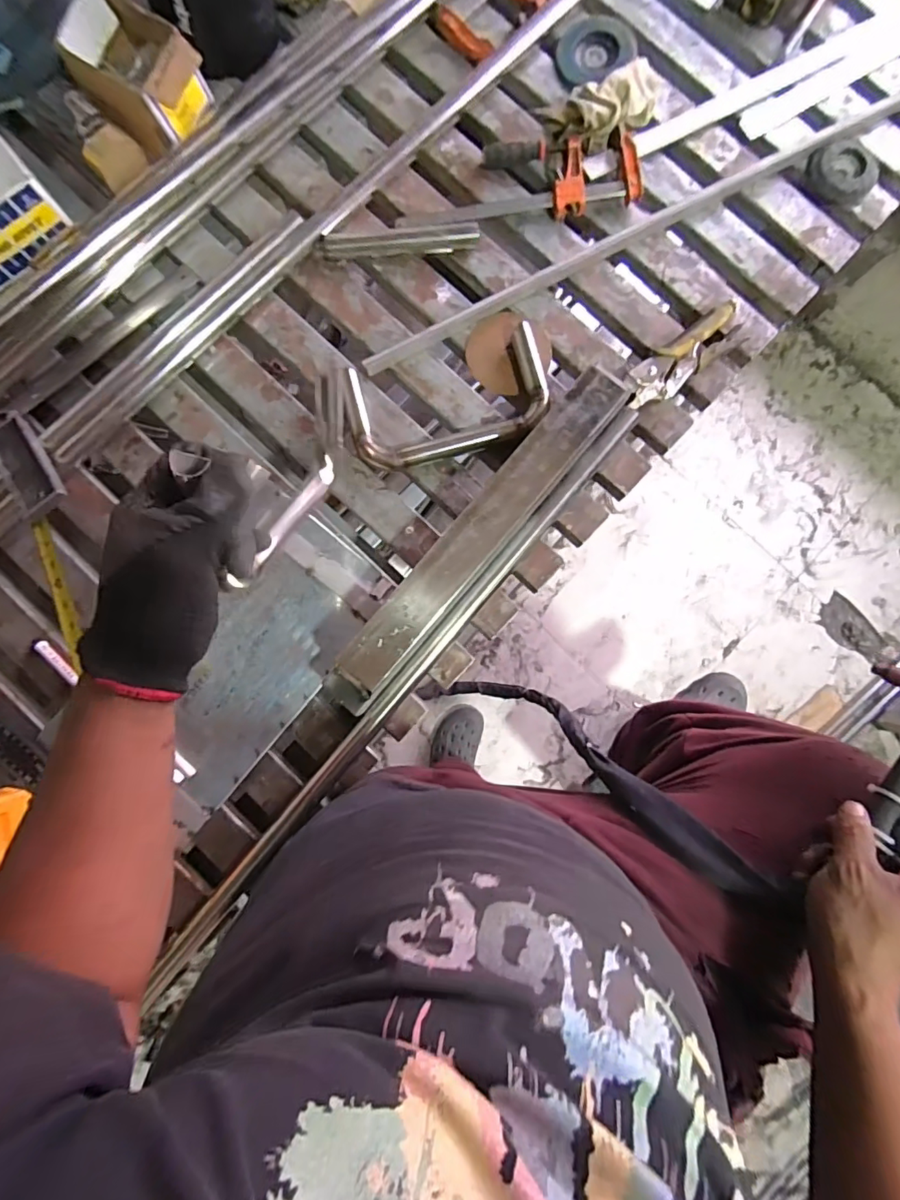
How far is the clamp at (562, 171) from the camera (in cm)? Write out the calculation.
Edges: (396, 222), (640, 197)
Physical size parallel to the image plane ≈ 29.1 cm
Size in the image = √((640 − 396)² + (222 − 197)²) = 245 px
Focal length ≈ 510 px
Depth = focal length × physical size ÷ size in the image = 510 × 29.1 ÷ 245 = 60.6 cm
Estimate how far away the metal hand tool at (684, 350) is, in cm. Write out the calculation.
Edges: (628, 401), (734, 322)
Physical size parallel to the image plane ≈ 15.3 cm
Size in the image = √((734 − 628)² + (401 − 322)²) = 132 px
Depth = focal length × physical size ÷ size in the image = 510 × 15.3 ÷ 132 = 59.1 cm
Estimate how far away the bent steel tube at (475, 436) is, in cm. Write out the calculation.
Edges: (348, 427), (547, 371)
Physical size parallel to the image plane ≈ 23.7 cm
Size in the image = √((547 − 348)² + (427 − 371)²) = 207 px
Depth = focal length × physical size ÷ size in the image = 510 × 23.7 ÷ 207 = 58.4 cm
